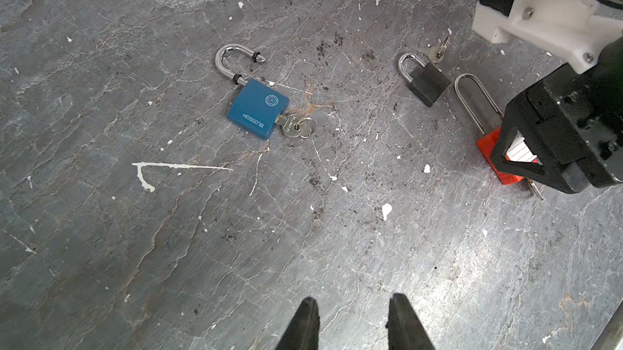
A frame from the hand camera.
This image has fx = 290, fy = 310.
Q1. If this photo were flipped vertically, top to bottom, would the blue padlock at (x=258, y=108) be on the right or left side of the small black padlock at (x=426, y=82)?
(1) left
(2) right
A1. 1

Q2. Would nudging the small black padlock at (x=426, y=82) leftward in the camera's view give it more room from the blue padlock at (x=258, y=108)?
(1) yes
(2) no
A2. 2

